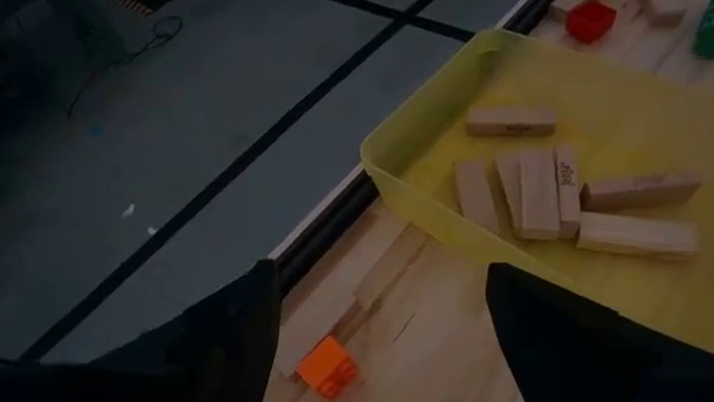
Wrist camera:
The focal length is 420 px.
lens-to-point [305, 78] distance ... 1.94m.
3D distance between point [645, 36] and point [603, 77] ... 0.14m.
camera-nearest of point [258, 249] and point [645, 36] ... Point [645, 36].
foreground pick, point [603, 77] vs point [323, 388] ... Point [323, 388].
